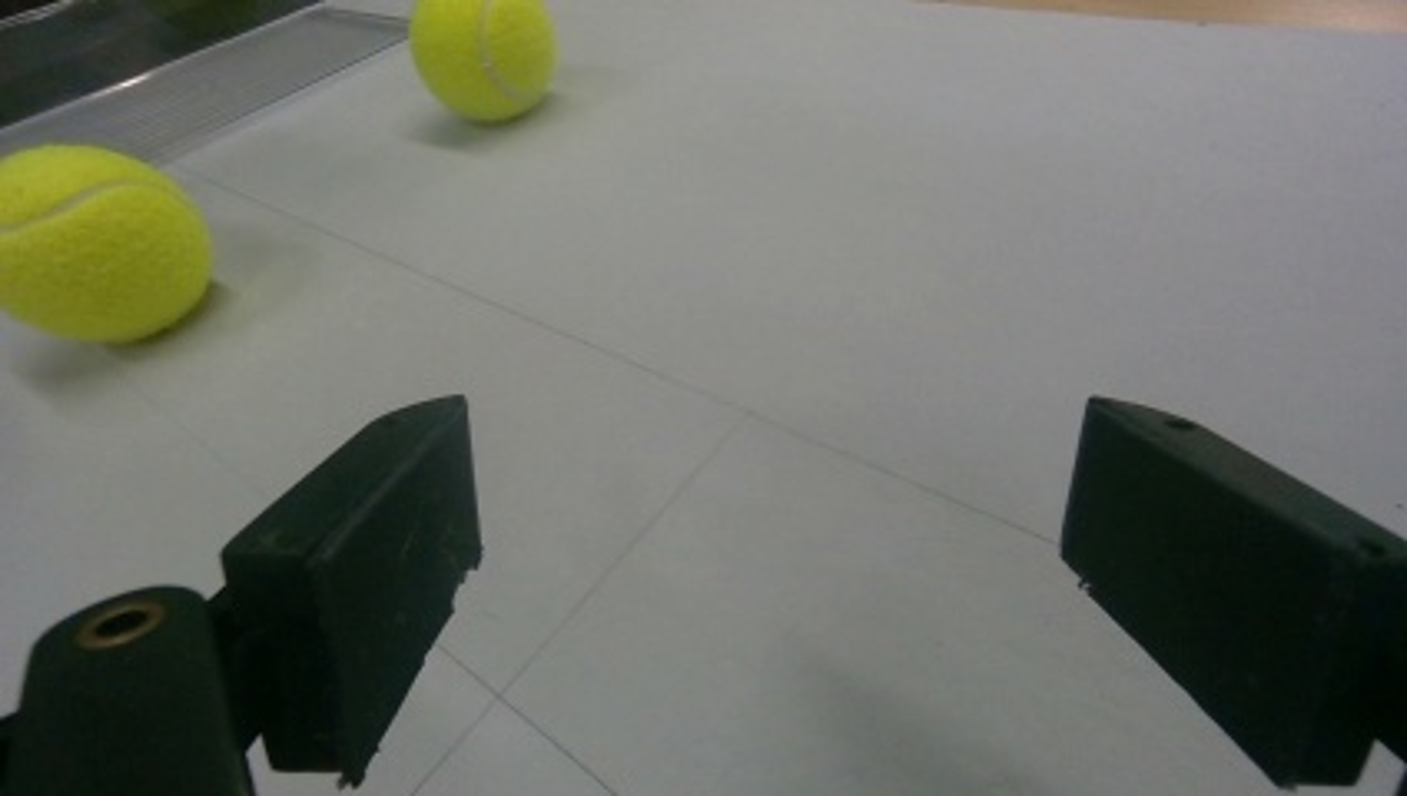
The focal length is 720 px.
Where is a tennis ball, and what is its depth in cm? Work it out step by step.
Location: (104, 240)
Edge pixels: (106, 150), (106, 339)
Size in the image = 339 - 150 = 189 px
Actual size ~ 6.3 cm
Depth = focal length * actual size / size in the image = 720 * 6.3 / 189 = 24.0 cm
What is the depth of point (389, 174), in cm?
33.3
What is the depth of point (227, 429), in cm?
22.4
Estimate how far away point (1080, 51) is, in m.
0.328
